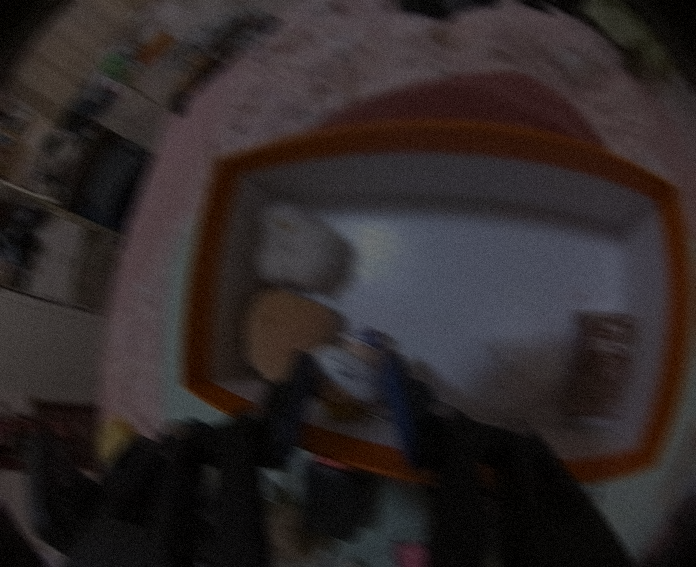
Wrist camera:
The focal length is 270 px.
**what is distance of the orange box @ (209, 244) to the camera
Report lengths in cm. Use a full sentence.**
From the viewpoint of this photo, the orange box @ (209, 244) is 12.5 centimeters away.

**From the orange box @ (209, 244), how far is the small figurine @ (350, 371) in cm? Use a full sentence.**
The small figurine @ (350, 371) lies at a distance from the orange box @ (209, 244) of about 9.5 centimeters.

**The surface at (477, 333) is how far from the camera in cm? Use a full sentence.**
Measured from the camera, the surface at (477, 333) is 12.2 centimeters away.

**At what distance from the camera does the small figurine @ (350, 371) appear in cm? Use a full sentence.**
From where the picture was taken, the small figurine @ (350, 371) is about 11.0 centimeters away.

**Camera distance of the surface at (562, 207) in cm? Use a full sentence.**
Along the camera's viewing axis, the surface at (562, 207) is 10.0 centimeters out.

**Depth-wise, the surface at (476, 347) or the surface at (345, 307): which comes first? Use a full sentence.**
Weighing the surface at (476, 347) against the surface at (345, 307) for camera distance, the nearer is the surface at (476, 347).

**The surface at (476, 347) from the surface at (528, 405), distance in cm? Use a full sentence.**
Between the surface at (476, 347) and the surface at (528, 405), the distance is 4.5 centimeters.

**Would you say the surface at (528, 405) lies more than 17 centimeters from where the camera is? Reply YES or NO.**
NO.

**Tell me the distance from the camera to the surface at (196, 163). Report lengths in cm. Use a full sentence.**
The surface at (196, 163) has a depth from the camera of 55.2 centimeters.

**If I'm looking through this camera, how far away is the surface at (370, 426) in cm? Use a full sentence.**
The camera is separated from the surface at (370, 426) by 11.5 centimeters.

